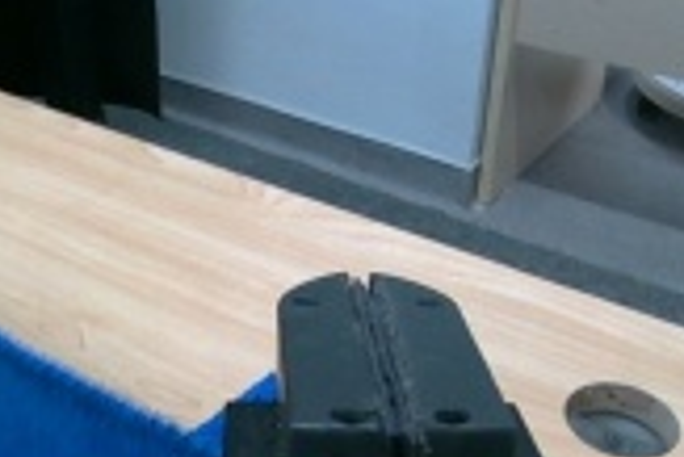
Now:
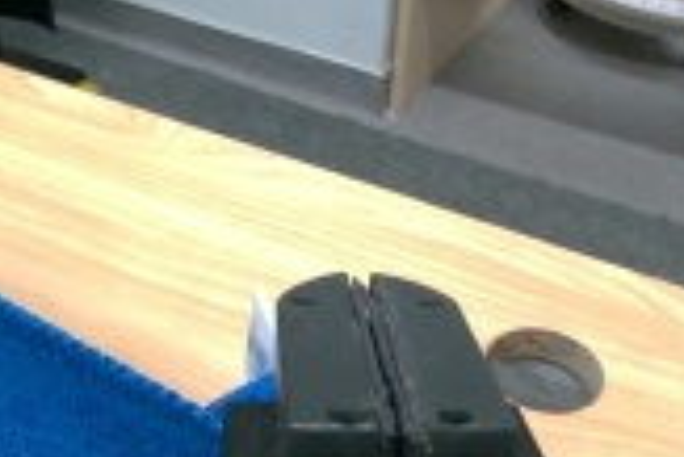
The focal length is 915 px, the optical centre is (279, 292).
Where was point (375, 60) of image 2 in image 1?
[464, 155]
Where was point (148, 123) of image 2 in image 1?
[255, 190]
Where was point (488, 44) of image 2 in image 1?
[577, 142]
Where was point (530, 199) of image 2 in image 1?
[617, 293]
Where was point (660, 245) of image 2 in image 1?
out of view
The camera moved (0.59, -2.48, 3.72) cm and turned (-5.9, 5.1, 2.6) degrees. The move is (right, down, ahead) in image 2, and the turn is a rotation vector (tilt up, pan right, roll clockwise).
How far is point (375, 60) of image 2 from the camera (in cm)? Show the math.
In image 1: (464, 155)
Lens distortion: small
Corrected for the turn = (464, 155) rotated by (5.9, -5.1, -2.6) degrees = (375, 53)
Disparity in y = 53 - 60 = -7 px, too small to triangulate
Depth ≈ 163.2 cm
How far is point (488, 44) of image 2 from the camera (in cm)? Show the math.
In image 1: (577, 142)
Lens distortion: small
Corrected for the turn = (577, 142) rotated by (5.9, -5.1, -2.6) degrees = (486, 36)
Disparity in y = 36 - 44 = -8 px, too small to triangulate
Depth ≈ 188.5 cm
